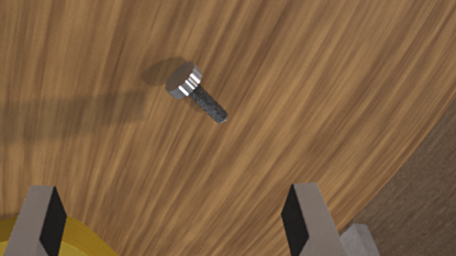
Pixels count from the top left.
Taken left-right from the claw, the bolt at <187, 84> is located 0.7 cm right.
Along the tool axis, the bolt at <187, 84> sits beyond the tool tip by 5.5 cm.
The gap between the jaw tips and the spot at pixel <374, 10> is about 13.9 cm.
For the fingers to line up with the spot at pixel <348, 2>, the hand should shift 8.8 cm right.
The forward offset of the spot at pixel <348, 2> from the gripper's fingertips along the gripper's axis is 7.6 cm.
